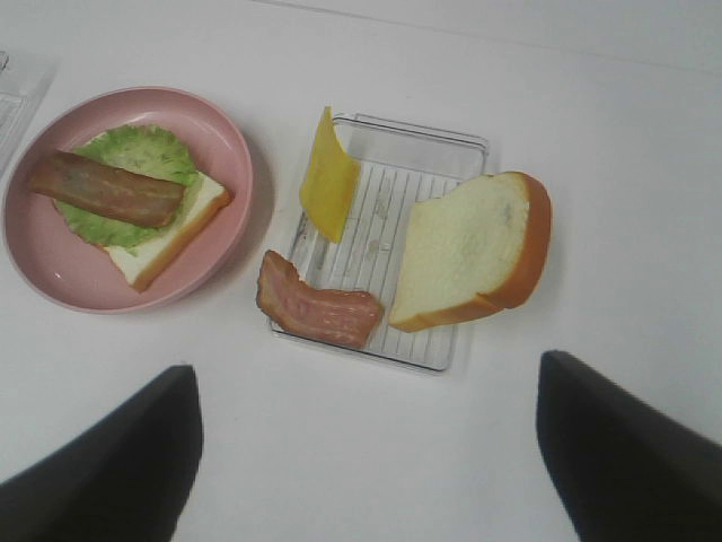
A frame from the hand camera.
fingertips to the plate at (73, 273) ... 16.3 inches
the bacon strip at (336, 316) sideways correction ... left by 0.5 inches
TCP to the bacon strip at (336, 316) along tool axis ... 11.4 inches
